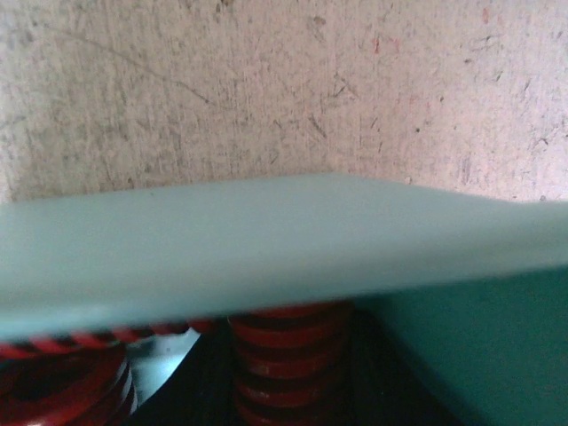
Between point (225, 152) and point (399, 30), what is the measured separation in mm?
53

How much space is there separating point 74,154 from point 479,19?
0.108 metres

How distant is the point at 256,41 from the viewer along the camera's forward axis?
0.270 ft

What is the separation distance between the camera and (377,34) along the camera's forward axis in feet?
0.280

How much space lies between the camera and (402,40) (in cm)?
8.6

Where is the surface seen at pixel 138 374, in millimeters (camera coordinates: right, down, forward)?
(-42, 48, 100)

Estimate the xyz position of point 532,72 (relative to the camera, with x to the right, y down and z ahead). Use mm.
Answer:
(68, -38, 93)

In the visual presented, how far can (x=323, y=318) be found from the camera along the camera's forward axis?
75 mm

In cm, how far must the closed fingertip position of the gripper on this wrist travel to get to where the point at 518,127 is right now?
8.7

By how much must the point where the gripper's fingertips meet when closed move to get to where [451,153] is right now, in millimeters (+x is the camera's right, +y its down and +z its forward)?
(47, -49, 0)

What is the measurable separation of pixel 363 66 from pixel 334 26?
1.2cm

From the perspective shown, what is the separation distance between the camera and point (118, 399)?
0.278ft

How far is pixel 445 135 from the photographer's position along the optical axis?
0.094 m

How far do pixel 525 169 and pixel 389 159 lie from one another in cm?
4.3

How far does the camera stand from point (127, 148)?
85 millimetres

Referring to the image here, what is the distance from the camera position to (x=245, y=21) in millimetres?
81

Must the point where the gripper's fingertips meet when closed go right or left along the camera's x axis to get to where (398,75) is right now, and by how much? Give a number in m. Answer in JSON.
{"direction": "right", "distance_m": 0.029}

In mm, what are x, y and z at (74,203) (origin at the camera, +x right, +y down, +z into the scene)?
(-49, -2, 81)

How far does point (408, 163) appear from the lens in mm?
95

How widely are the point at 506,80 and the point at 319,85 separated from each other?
2.03 inches

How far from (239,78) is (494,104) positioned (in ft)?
0.228
